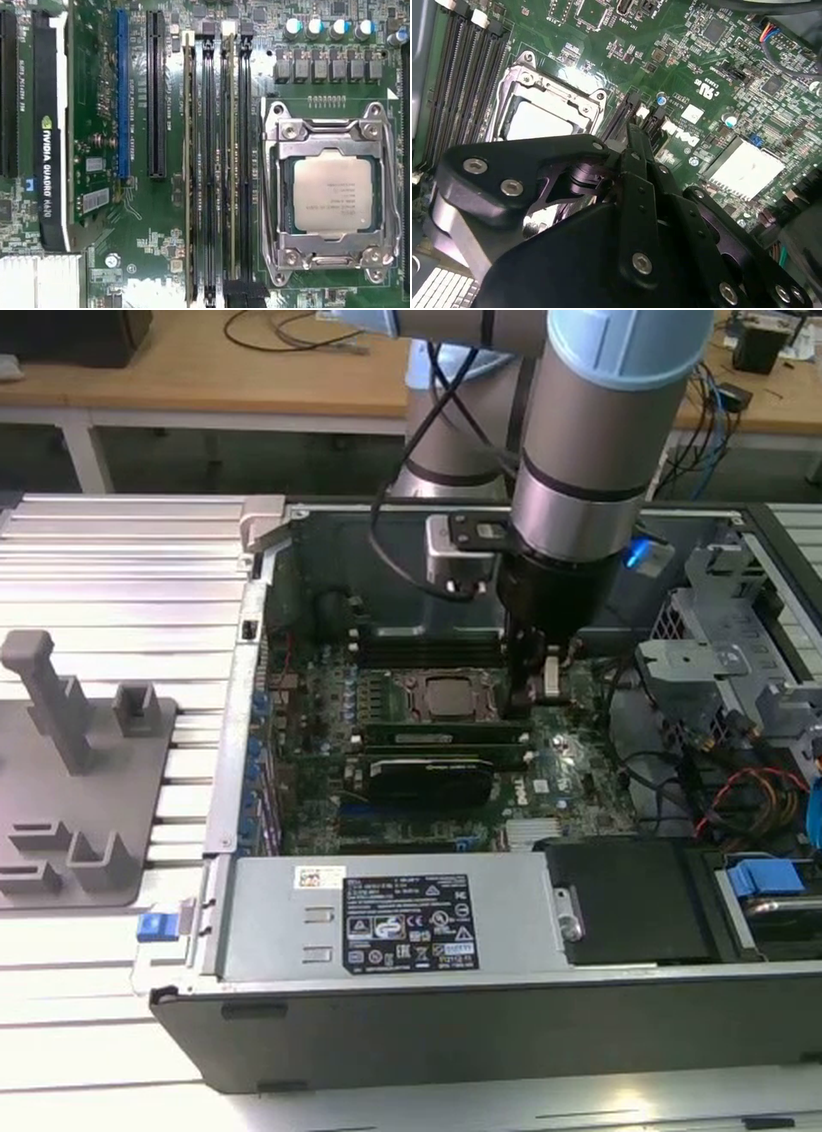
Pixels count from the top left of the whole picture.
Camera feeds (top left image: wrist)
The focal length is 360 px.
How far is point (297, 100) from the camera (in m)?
0.202
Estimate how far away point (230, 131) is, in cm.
19.9
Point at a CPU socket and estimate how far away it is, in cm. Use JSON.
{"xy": [330, 195], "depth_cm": 19.5}
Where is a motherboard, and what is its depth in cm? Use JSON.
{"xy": [160, 237], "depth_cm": 19.8}
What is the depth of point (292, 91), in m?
0.202
